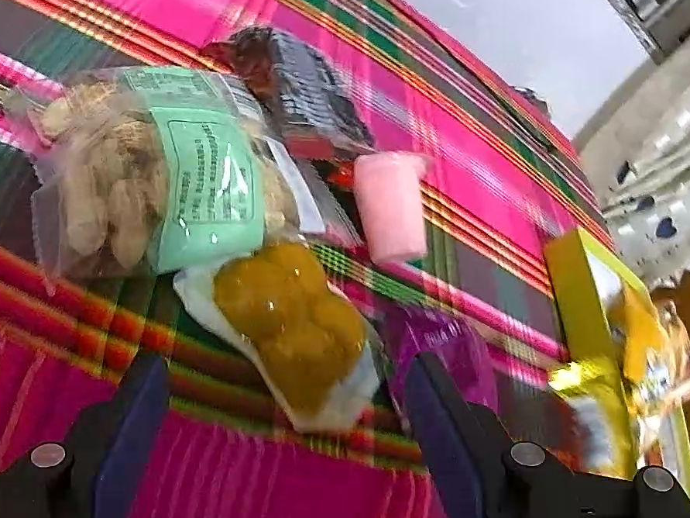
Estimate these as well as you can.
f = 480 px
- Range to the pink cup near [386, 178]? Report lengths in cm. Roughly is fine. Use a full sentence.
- The distance between the lens and the pink cup near [386, 178] is 19 centimeters.
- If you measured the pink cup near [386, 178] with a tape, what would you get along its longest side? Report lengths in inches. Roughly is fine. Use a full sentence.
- From one end to the other, the pink cup near [386, 178] is roughly 2 inches.
